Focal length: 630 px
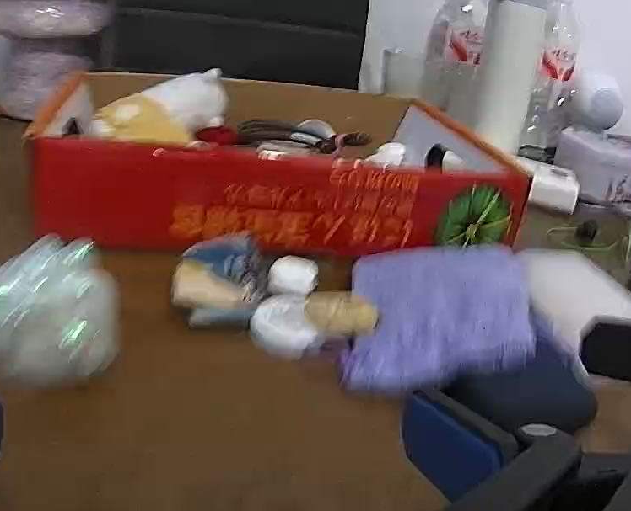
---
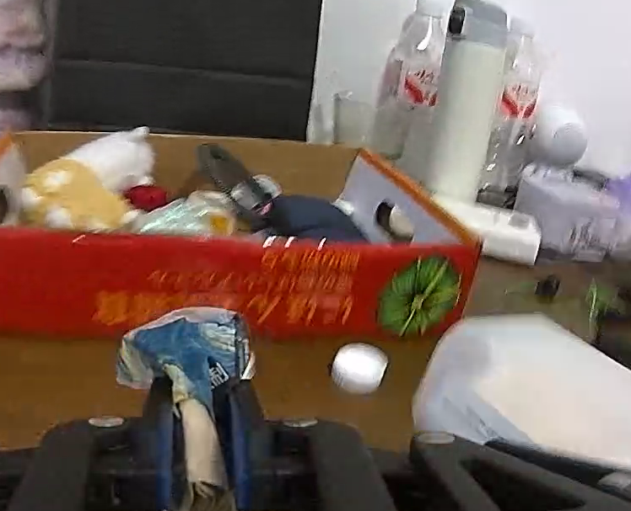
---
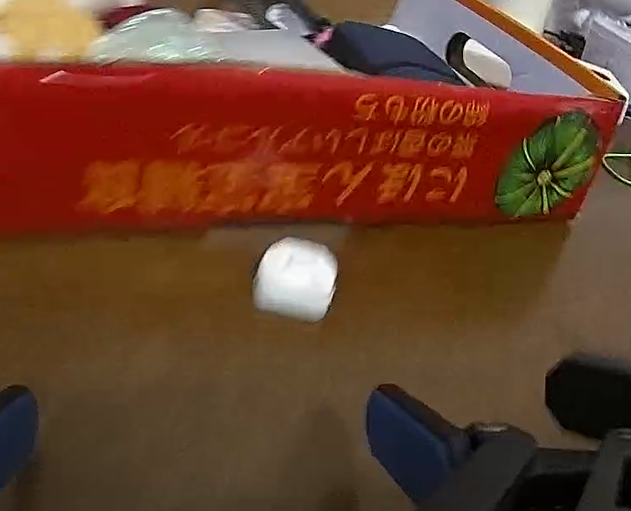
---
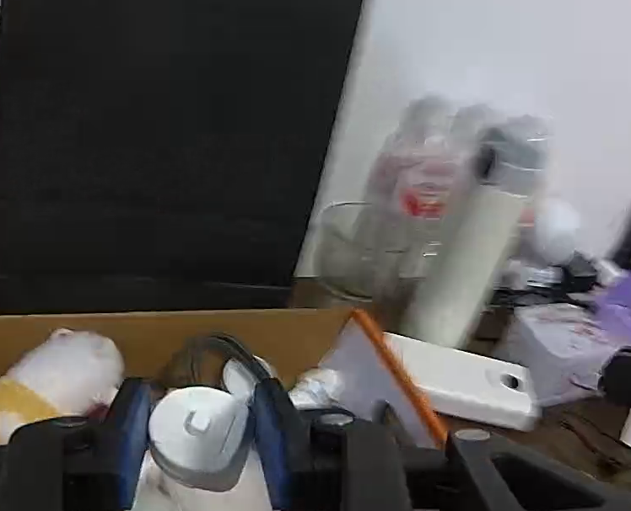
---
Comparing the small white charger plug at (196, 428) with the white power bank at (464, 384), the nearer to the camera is the small white charger plug.
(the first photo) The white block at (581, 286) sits 0.348m from the camera.
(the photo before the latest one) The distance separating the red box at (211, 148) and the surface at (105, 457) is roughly 0.111m.
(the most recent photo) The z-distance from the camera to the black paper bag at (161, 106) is 0.422m.
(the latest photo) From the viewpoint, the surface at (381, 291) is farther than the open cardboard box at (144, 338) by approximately 0.130m.
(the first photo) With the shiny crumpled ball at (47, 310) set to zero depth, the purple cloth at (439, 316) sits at 0.079m.
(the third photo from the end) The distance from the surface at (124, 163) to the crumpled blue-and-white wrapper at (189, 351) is 0.375m.
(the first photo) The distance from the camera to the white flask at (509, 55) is 0.622m.
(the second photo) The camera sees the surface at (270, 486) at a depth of 0.093m.
